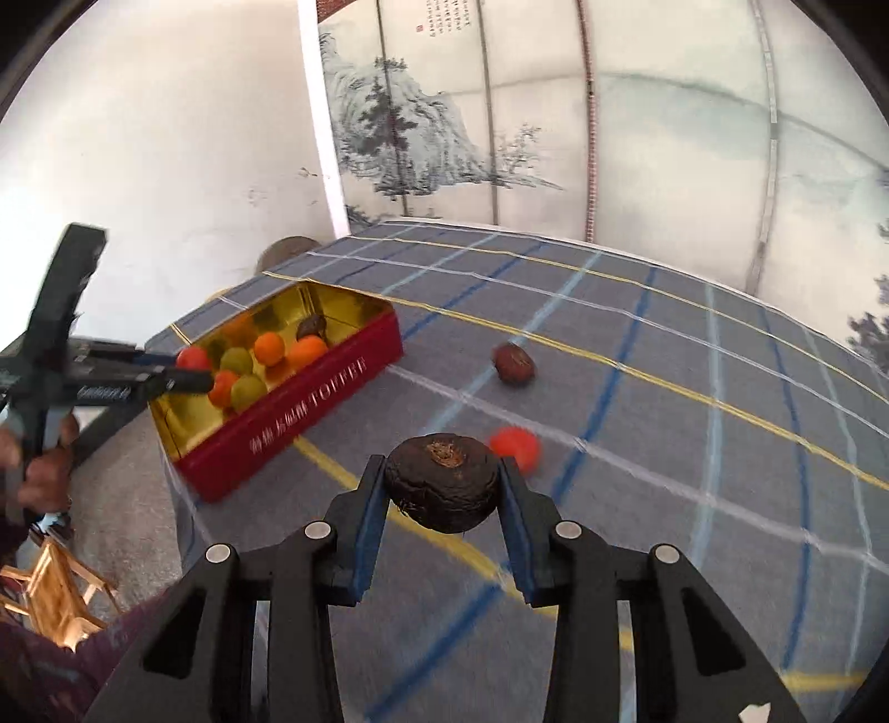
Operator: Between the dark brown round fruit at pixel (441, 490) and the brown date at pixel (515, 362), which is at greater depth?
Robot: The brown date.
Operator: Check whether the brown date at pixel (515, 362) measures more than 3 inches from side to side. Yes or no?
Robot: No.
